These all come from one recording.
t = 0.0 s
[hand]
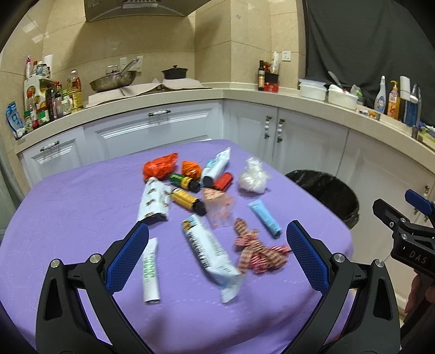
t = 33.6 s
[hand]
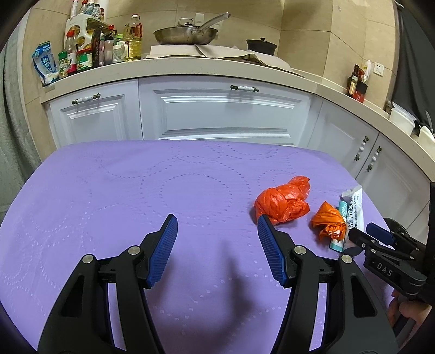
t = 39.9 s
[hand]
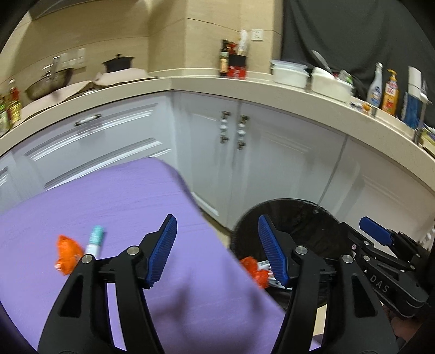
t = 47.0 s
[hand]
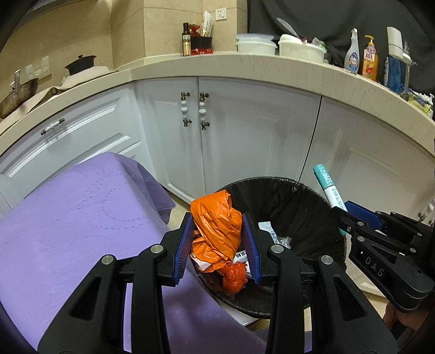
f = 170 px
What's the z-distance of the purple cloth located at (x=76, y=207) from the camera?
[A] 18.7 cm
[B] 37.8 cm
[A] 18.7 cm
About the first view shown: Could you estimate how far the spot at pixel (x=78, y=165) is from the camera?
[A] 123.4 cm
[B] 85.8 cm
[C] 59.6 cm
[C] 59.6 cm
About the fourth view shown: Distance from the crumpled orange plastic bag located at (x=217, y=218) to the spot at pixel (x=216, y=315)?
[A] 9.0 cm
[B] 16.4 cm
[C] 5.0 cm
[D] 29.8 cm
[A] 9.0 cm
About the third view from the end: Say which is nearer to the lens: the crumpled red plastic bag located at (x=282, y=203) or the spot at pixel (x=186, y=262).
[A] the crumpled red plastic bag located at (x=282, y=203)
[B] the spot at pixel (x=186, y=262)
[B] the spot at pixel (x=186, y=262)
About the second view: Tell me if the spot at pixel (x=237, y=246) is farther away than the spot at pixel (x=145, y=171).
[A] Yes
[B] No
[B] No
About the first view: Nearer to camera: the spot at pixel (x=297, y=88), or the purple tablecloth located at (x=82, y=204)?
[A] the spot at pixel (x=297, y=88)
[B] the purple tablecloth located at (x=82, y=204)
[B] the purple tablecloth located at (x=82, y=204)
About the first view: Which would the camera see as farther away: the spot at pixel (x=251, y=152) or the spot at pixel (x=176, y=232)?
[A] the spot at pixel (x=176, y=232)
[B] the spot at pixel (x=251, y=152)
[B] the spot at pixel (x=251, y=152)
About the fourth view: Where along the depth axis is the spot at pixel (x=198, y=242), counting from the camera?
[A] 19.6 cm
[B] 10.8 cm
[B] 10.8 cm
